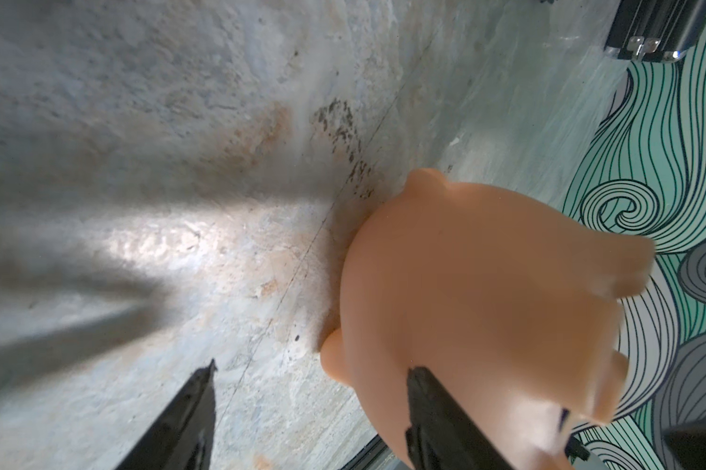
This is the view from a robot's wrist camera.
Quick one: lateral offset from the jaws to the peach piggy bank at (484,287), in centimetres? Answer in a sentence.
The side offset from the fingertips to the peach piggy bank works out to 5.8 centimeters right.

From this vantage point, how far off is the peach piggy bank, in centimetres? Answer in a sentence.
Along the camera's viewing axis, the peach piggy bank is 10.5 centimeters out.

